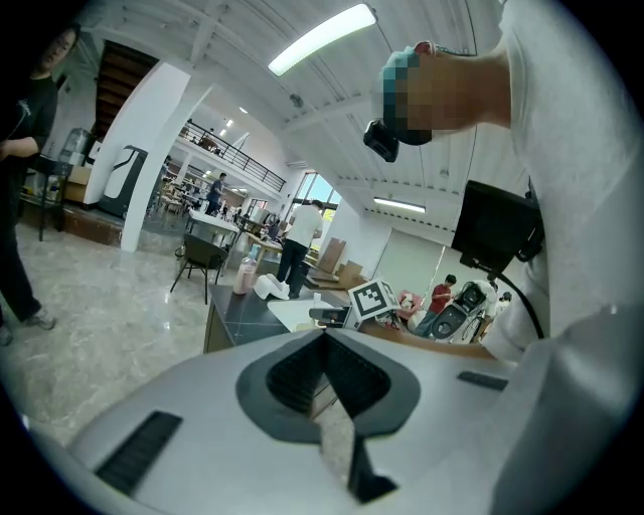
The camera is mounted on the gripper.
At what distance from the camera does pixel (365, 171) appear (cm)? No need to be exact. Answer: Approximately 283 cm.
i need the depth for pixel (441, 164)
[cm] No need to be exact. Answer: Approximately 166 cm.
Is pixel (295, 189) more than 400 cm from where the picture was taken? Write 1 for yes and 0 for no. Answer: 1
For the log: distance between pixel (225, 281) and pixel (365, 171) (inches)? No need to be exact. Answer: Approximately 128 in.
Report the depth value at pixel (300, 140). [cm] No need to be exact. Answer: Approximately 247 cm.
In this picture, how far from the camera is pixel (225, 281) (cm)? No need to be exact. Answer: Approximately 197 cm.
